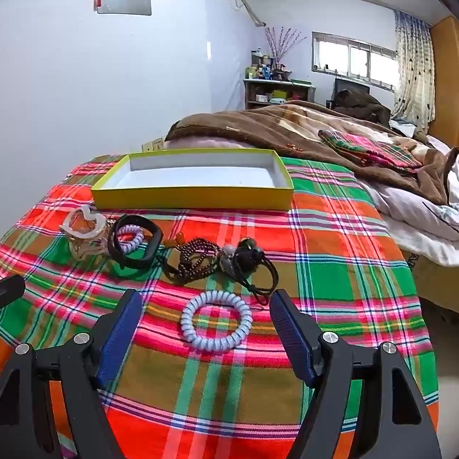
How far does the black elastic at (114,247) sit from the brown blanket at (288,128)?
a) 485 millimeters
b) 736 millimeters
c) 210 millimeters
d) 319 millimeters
b)
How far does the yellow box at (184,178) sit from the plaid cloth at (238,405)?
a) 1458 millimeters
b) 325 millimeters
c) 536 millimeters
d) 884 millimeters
b)
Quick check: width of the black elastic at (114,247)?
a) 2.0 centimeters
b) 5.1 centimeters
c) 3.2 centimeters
b)
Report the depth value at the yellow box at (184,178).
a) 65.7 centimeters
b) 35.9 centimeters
b)
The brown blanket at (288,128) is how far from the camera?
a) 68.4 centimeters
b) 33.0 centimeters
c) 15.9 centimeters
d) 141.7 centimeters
a)
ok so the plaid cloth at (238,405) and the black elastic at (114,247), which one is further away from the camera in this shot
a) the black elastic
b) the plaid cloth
a)
